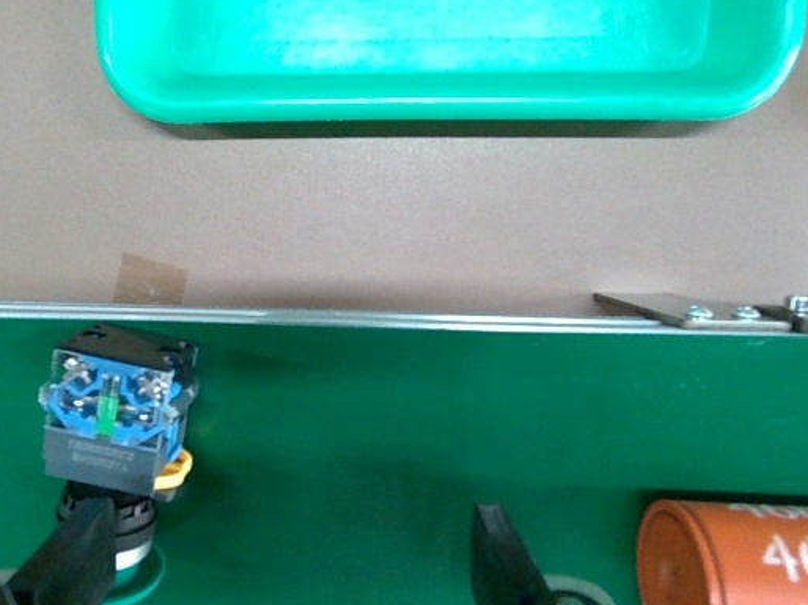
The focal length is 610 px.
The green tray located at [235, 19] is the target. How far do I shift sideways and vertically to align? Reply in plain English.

Adjust 30 millimetres left and 162 millimetres up.

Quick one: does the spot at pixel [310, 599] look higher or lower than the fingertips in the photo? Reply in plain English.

The spot at pixel [310, 599] is lower in the photo.

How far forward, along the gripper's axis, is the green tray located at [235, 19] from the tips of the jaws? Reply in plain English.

100 millimetres ahead.

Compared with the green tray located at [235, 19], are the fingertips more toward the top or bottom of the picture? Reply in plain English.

The fingertips are closer to the bottom edge than the green tray located at [235, 19].

